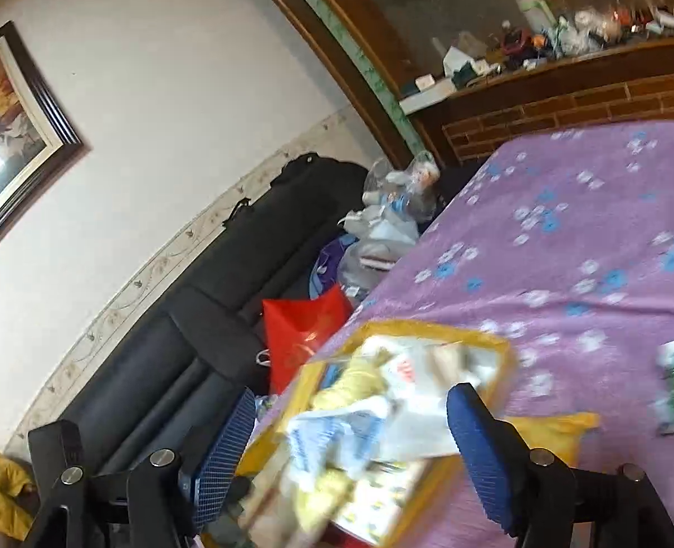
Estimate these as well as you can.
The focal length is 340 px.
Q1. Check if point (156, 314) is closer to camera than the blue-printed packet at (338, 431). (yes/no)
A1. no

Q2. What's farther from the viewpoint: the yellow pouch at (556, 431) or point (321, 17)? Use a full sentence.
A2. Of the yellow pouch at (556, 431) and point (321, 17), the camera is farther from point (321, 17).

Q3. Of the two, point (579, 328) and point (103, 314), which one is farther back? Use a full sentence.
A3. From the camera's viewpoint, the farther of point (579, 328) and point (103, 314) is point (103, 314).

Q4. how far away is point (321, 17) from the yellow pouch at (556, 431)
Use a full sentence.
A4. The real-world distance between the yellow pouch at (556, 431) and point (321, 17) is approximately 176.9 cm.

